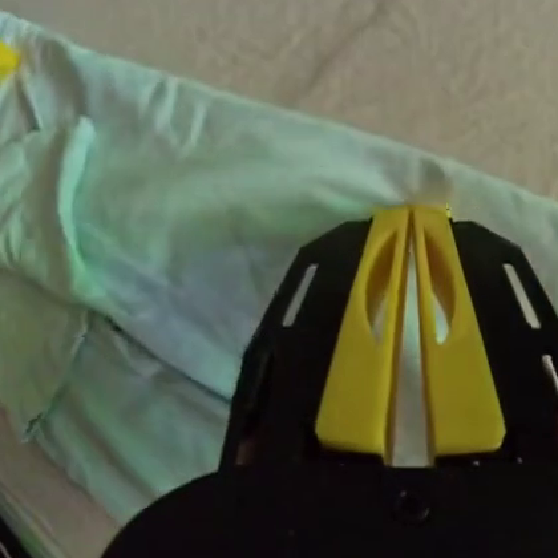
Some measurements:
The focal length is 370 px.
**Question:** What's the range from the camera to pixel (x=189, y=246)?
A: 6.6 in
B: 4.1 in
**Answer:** A

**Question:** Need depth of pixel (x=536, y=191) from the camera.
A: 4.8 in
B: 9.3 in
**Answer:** A

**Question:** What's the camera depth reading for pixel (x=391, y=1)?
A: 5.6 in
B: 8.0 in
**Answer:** A

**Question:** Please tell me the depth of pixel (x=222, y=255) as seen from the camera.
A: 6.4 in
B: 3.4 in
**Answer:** A

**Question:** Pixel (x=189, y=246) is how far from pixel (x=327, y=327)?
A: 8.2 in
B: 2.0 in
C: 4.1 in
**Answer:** C

